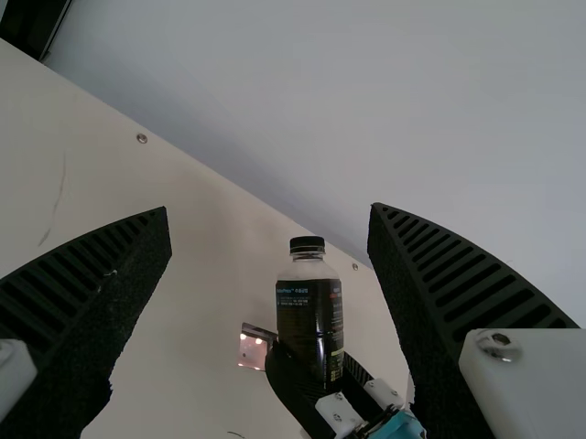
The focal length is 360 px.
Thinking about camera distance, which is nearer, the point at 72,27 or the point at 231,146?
the point at 72,27

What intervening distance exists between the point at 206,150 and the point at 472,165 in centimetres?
41.4

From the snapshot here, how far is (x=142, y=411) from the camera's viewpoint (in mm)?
324

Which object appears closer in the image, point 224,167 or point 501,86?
point 501,86

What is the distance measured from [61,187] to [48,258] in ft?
1.030

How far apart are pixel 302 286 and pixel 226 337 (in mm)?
198

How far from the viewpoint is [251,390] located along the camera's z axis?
0.416 m

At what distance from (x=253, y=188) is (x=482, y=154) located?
364mm

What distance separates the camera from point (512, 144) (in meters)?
0.527

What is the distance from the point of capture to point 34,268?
84 millimetres

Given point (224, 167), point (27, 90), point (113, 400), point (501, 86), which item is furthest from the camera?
point (224, 167)

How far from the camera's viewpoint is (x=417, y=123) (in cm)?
50.4

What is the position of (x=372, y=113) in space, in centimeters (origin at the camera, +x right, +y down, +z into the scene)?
(10.9, -13.8, 49.1)

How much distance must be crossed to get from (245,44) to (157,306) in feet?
1.022

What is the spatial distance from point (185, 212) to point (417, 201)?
1.291ft

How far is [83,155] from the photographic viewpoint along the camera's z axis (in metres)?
0.380

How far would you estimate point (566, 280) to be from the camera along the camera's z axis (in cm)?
78.1

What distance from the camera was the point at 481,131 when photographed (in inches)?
20.17

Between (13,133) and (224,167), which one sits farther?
(224,167)

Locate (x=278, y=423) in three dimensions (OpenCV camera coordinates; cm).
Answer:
(-1.7, 25.1, 42.4)

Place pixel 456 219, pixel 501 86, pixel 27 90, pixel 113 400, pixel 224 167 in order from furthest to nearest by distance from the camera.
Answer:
pixel 456 219, pixel 224 167, pixel 501 86, pixel 27 90, pixel 113 400

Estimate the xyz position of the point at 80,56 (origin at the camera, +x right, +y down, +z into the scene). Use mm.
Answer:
(-255, -189, 423)

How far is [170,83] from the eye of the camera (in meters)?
0.451
